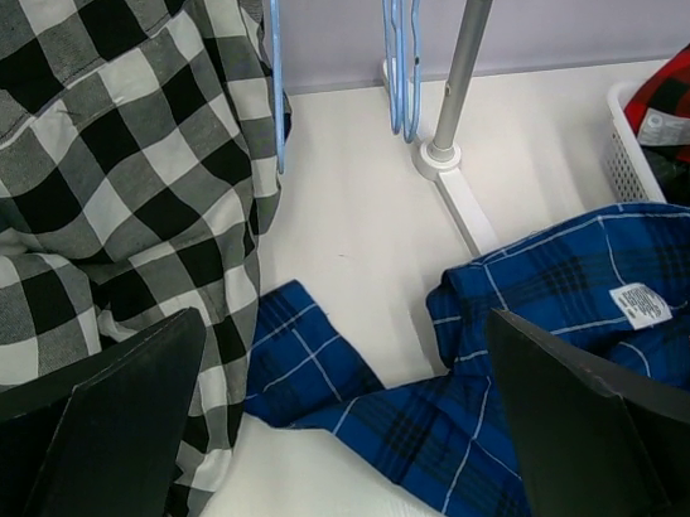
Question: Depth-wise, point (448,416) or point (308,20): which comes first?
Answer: Point (448,416).

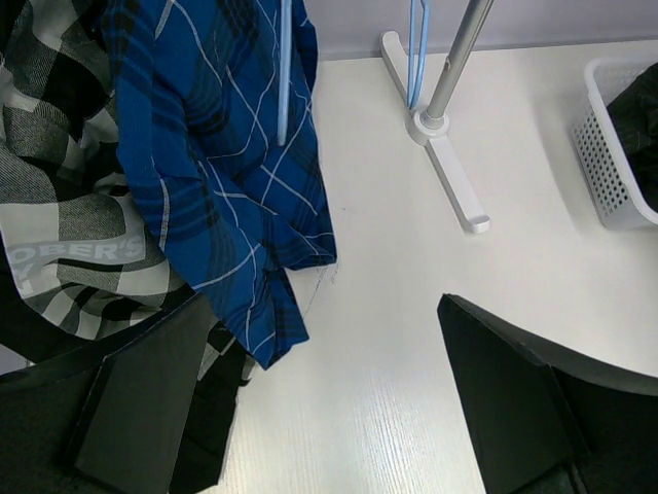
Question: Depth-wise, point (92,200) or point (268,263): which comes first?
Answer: Point (92,200).

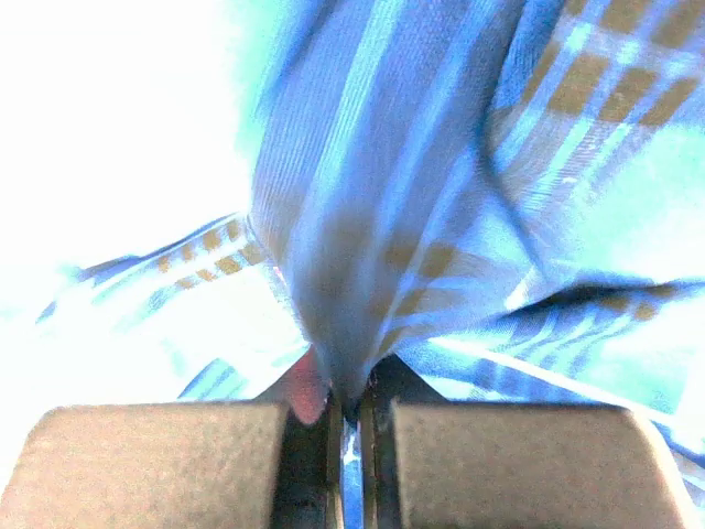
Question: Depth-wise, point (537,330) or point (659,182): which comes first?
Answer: Point (659,182).

